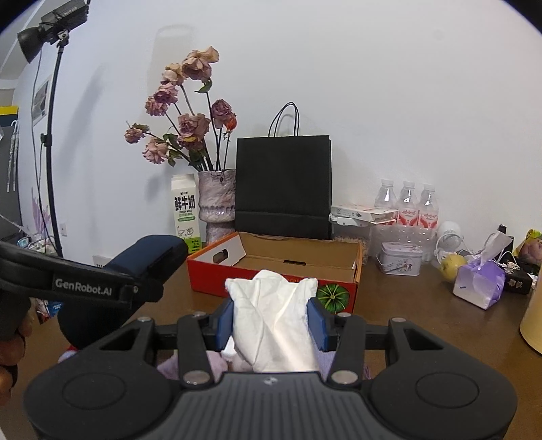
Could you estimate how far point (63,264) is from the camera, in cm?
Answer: 8.8 centimeters
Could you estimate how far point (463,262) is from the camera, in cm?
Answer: 46.0 centimeters
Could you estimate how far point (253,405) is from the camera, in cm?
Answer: 4.7 centimeters
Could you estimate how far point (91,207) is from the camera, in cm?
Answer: 105.0 centimeters
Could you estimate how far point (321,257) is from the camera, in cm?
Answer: 61.1 centimeters
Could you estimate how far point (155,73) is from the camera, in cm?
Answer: 74.3 centimeters
